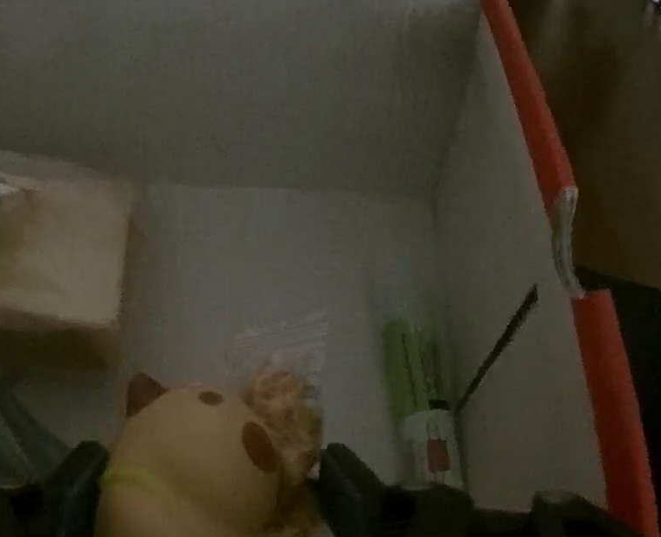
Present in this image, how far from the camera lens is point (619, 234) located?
4.389 ft

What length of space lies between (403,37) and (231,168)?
9.2 cm

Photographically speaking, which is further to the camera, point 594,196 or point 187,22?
point 594,196

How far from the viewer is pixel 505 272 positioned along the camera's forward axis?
17.8cm

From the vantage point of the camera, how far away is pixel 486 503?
6.86 inches

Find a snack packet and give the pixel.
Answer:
(284,375)

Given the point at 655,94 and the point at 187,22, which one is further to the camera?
the point at 655,94

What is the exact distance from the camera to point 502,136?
18.1 cm

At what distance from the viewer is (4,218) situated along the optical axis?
0.633 feet

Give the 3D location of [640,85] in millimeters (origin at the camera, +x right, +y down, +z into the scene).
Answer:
(930, -536, 1688)

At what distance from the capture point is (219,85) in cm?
22.7

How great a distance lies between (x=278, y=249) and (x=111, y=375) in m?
0.082

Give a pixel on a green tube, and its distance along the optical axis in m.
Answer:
[418, 375], 0.211 m

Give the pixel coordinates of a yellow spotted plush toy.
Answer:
[198, 513]

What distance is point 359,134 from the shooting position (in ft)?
0.809

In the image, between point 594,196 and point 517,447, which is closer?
point 517,447

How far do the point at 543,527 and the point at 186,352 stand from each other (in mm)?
164

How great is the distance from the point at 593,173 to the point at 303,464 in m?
1.481

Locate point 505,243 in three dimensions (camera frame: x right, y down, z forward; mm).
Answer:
(50, -7, 177)

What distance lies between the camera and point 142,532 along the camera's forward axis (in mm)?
101
